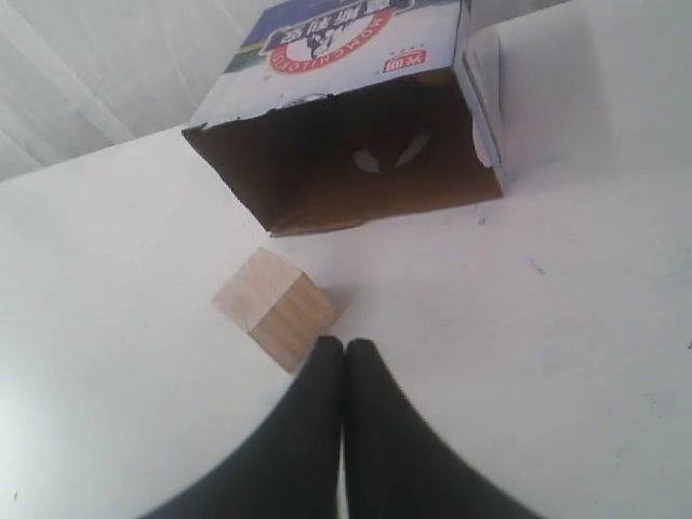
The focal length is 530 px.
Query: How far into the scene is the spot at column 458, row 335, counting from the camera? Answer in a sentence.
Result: The camera is 0.370 m from the spot at column 458, row 335.
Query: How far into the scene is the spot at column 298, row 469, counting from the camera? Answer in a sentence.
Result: The camera is 0.068 m from the spot at column 298, row 469.
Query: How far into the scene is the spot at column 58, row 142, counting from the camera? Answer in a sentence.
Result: The camera is 1.068 m from the spot at column 58, row 142.
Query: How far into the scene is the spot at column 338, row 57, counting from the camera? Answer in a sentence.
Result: The camera is 0.423 m from the spot at column 338, row 57.
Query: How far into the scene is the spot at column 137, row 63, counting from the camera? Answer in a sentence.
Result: The camera is 0.864 m from the spot at column 137, row 63.
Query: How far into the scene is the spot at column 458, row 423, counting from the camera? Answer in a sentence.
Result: The camera is 0.329 m from the spot at column 458, row 423.
